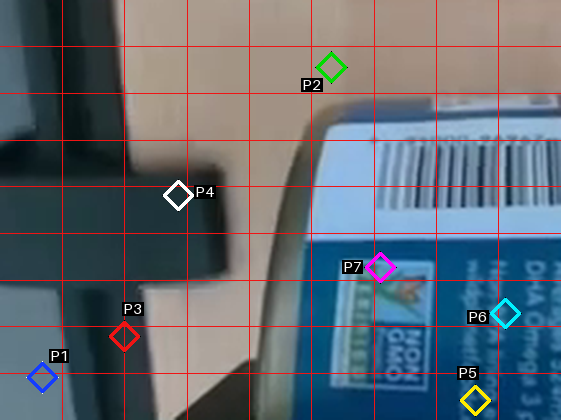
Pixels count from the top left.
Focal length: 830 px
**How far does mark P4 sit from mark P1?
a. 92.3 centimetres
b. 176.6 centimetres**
a

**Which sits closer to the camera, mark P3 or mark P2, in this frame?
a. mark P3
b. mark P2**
b

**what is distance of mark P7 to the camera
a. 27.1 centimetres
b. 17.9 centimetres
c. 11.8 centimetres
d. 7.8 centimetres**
d

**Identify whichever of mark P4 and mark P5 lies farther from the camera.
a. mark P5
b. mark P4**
b

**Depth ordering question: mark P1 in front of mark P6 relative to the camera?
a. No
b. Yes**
a

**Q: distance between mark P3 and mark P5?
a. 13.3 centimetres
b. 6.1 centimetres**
a

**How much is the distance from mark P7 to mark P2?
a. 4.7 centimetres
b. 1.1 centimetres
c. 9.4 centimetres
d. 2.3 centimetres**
c

